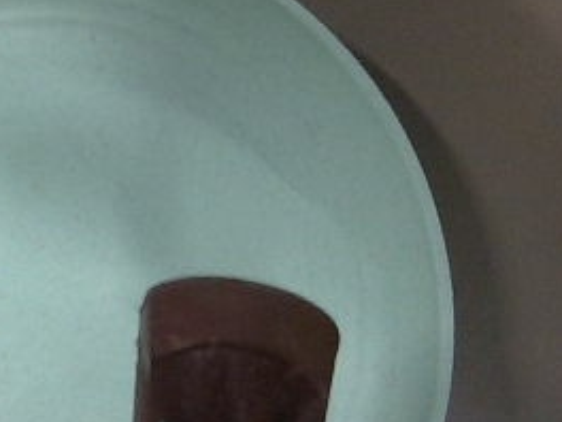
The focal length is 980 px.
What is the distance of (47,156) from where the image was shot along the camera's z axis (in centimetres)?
25.1

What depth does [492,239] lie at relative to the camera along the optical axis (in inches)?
10.57

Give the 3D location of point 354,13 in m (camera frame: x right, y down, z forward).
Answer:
(0.019, -0.052, 0.263)

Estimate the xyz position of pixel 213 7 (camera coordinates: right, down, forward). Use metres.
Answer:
(-0.016, -0.050, 0.242)

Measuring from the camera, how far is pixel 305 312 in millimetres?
168

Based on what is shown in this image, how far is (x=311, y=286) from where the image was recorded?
26.0 cm

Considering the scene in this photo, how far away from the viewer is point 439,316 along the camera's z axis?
9.55 inches

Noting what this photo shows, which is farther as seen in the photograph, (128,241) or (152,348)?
(128,241)

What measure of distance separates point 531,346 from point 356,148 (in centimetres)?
7.2

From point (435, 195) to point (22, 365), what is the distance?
11.6 centimetres

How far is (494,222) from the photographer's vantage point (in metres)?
0.268

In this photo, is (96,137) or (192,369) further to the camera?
(96,137)

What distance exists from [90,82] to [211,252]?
5.5cm

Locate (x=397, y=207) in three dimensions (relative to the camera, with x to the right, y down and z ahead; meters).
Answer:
(0.028, -0.001, 0.246)

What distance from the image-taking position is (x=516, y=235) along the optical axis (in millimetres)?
269

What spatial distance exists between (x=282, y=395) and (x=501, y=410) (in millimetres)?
128

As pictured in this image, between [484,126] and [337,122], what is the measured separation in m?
0.044

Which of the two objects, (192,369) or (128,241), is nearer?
(192,369)

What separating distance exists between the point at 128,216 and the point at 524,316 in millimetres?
106

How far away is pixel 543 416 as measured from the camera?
0.271m

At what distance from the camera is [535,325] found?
27.0 cm
